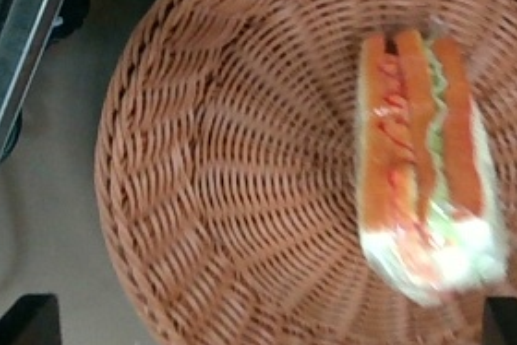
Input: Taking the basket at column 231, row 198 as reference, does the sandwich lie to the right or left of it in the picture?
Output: right
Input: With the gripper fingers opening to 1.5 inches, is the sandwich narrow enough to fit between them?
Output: no
